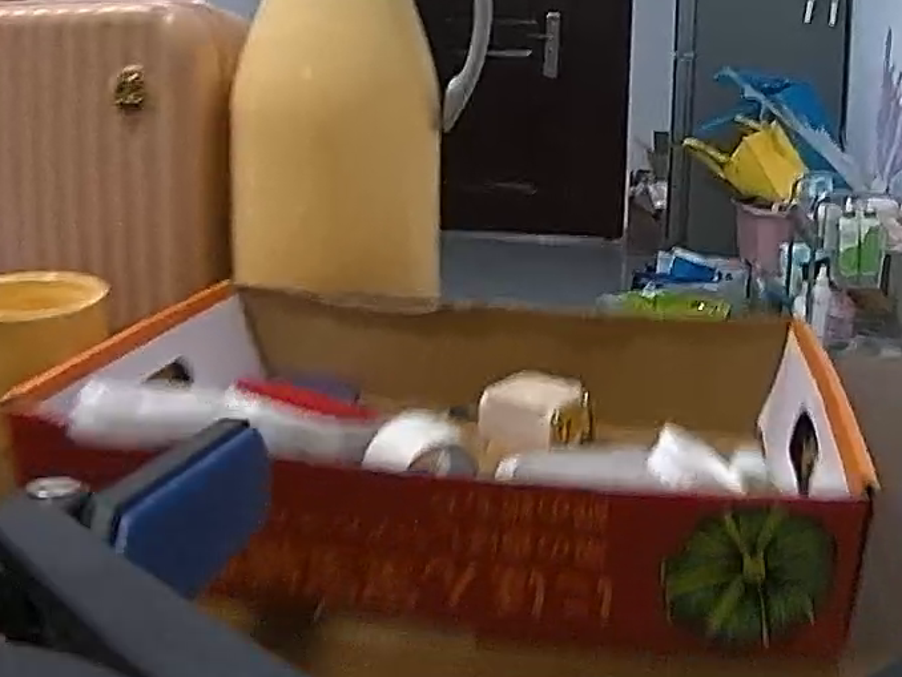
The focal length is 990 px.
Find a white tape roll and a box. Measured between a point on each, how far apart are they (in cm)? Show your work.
White tape roll: at (417, 440), depth ≈ 38.3 cm
Box: at (660, 572), depth ≈ 31.5 cm
Difference across the image ≈ 9.7 cm
Depth difference = 38.3 − 31.5 = 6.8 cm
Total distance = √(difference across the image² + depth difference²) = √(9.7² + 6.8²) = 11.8 cm
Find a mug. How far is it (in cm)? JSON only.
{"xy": [3, 331], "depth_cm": 42.9}
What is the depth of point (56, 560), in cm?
7.0
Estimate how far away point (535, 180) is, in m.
4.873
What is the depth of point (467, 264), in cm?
447.0
